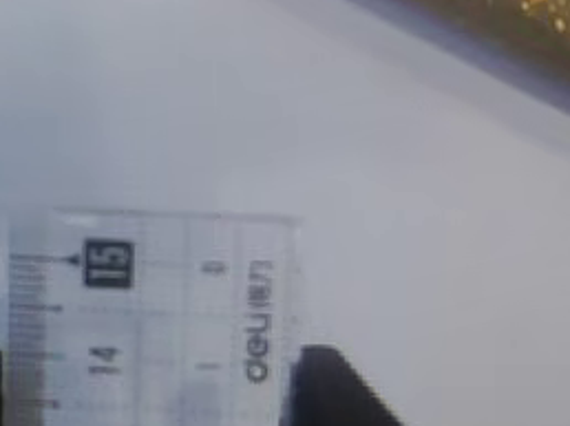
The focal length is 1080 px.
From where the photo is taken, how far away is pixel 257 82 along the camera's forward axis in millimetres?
180

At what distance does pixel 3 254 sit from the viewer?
182 millimetres

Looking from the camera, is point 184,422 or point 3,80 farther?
point 3,80

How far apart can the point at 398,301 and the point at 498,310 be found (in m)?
0.015

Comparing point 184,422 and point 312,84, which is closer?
point 184,422

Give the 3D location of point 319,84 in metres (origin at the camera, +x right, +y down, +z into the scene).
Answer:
(0.006, -0.021, 0.180)

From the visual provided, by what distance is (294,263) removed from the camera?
18.0 centimetres

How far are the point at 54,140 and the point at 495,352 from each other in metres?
0.079

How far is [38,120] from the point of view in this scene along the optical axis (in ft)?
0.597

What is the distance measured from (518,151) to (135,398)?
0.089 meters

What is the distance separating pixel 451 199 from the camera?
17.9 cm

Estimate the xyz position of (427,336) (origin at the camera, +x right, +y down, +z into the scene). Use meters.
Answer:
(0.022, 0.019, 0.179)

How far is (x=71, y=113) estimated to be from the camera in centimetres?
18.2

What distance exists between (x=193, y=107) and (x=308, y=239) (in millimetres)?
29

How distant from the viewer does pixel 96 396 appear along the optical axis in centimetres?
11.2

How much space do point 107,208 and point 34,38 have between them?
3.2 centimetres

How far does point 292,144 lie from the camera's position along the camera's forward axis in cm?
18.0

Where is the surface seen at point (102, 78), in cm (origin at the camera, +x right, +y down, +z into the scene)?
(-3.1, -2.3, 18.2)

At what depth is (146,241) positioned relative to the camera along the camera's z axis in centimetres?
11.1

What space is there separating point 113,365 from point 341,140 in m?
0.078

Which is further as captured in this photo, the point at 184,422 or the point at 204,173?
the point at 204,173
